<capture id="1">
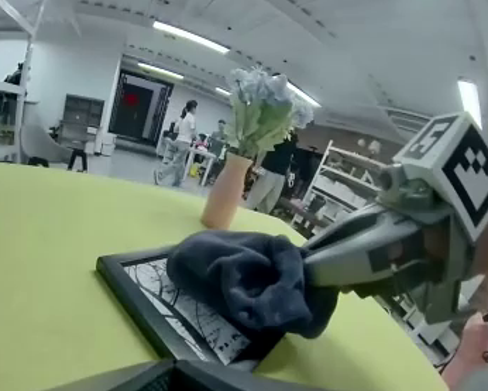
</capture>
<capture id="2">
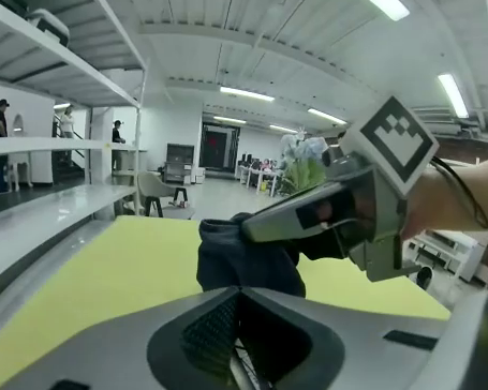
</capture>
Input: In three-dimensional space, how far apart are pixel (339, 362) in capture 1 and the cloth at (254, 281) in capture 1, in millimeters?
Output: Straight line: 153 millimeters.
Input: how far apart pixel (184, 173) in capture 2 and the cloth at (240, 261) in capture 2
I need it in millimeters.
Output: Roughly 5097 millimeters in a straight line.
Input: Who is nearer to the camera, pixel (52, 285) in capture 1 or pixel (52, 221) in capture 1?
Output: Pixel (52, 285) in capture 1, I think.
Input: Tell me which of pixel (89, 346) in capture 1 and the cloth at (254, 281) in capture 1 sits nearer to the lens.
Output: It looks like pixel (89, 346) in capture 1 is nearer.
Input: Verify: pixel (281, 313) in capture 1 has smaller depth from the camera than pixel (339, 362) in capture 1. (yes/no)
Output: Yes.
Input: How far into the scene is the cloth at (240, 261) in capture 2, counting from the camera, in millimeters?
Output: Somewhere near 146 millimeters.
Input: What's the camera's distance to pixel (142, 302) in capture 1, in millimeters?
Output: The depth is 136 millimeters.
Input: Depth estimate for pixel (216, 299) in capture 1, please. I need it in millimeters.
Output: 176 millimeters or so.
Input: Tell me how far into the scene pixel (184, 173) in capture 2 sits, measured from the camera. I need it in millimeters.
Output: Estimated at 4840 millimeters.
